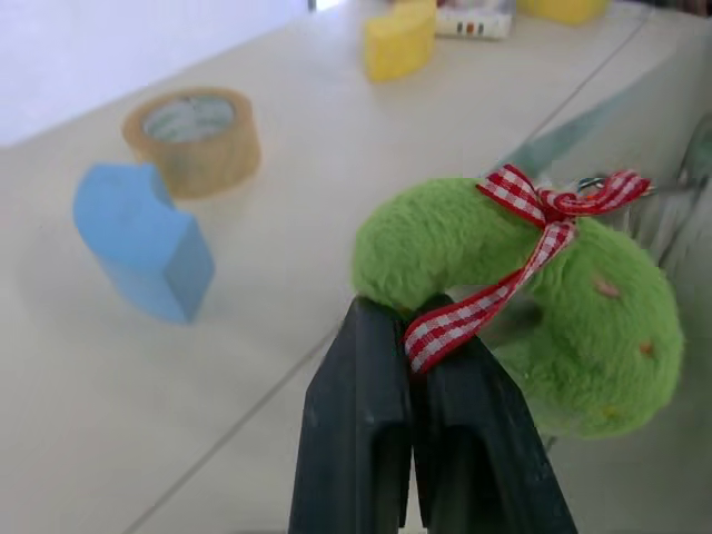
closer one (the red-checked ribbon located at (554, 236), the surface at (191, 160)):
The red-checked ribbon located at (554, 236).
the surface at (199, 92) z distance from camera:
38.8 cm.
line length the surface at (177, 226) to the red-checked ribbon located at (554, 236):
25.7 cm.
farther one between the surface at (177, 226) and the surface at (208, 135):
The surface at (208, 135).
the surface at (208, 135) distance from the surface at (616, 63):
46.3 cm.
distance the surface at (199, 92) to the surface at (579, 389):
39.7 cm.
